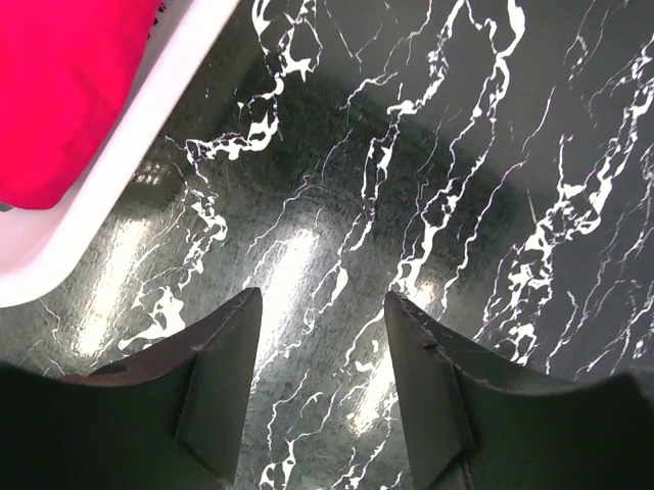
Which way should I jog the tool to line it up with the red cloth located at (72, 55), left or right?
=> left
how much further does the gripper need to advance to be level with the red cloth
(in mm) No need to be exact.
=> 127
